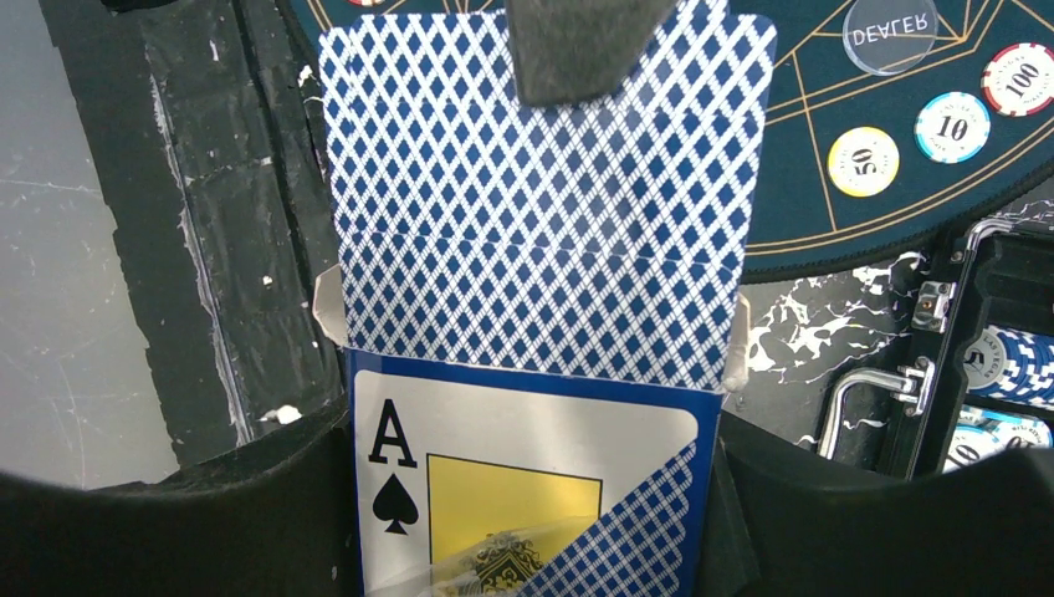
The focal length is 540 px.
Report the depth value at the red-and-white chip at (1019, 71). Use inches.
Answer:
Approx. 12.0in
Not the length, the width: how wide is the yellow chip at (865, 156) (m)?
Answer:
Approx. 0.040m
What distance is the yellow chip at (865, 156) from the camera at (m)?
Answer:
Approx. 0.314m
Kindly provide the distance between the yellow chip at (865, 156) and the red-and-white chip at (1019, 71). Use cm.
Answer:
Approx. 9.4cm
